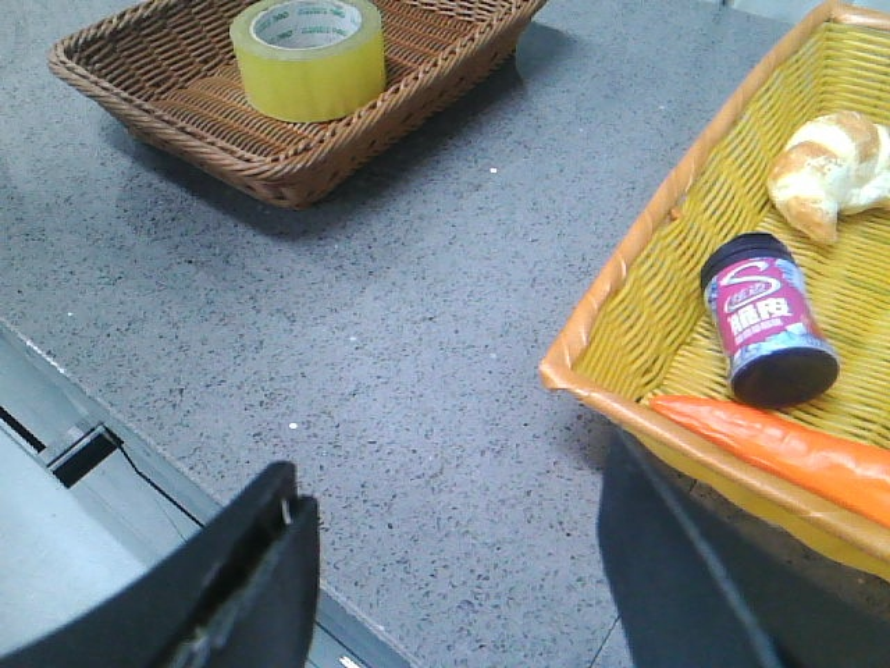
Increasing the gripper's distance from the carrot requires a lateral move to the left.
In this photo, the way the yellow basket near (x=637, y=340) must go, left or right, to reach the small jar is right.
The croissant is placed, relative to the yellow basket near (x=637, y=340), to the right in this shot.
